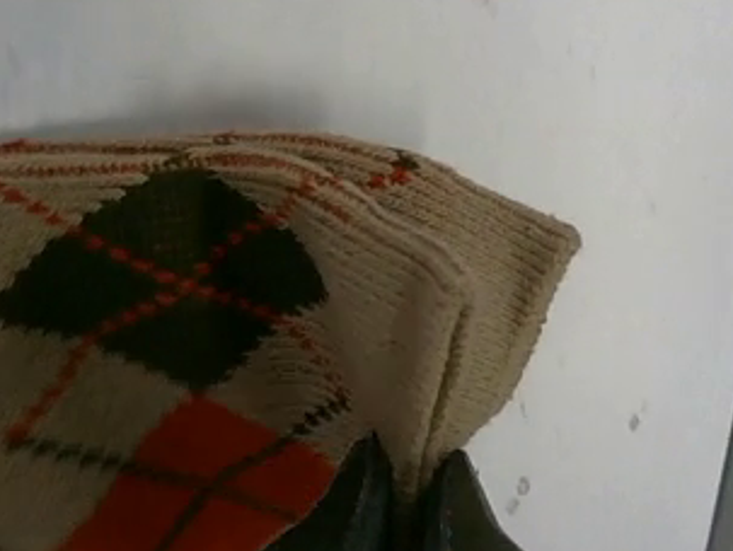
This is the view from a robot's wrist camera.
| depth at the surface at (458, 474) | 12 centimetres |
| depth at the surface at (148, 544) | 15 centimetres |
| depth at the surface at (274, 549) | 10 centimetres |
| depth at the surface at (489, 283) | 14 centimetres |
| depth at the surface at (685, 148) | 22 centimetres |
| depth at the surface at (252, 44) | 16 centimetres |
